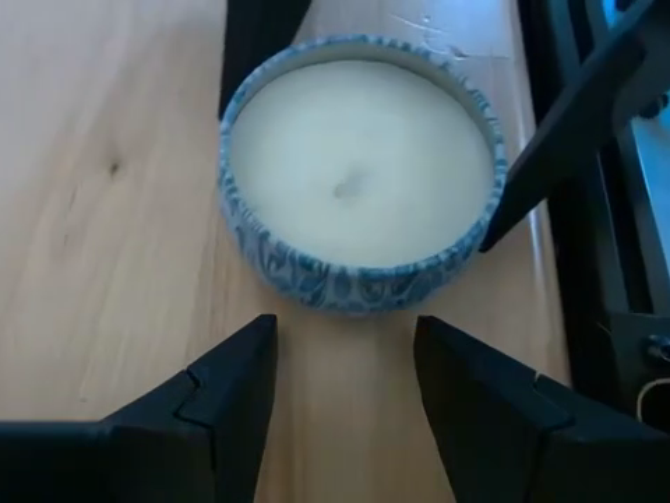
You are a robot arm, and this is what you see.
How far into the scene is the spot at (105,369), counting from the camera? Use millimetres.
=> 104 millimeters.
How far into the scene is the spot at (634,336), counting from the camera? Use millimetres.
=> 113 millimeters.
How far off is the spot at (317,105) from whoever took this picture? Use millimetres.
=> 101 millimeters.
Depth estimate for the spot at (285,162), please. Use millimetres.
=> 95 millimeters.
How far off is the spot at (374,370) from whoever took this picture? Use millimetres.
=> 111 millimeters.
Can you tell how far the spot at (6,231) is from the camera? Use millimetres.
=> 115 millimeters.
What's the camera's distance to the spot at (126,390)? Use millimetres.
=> 103 millimeters.
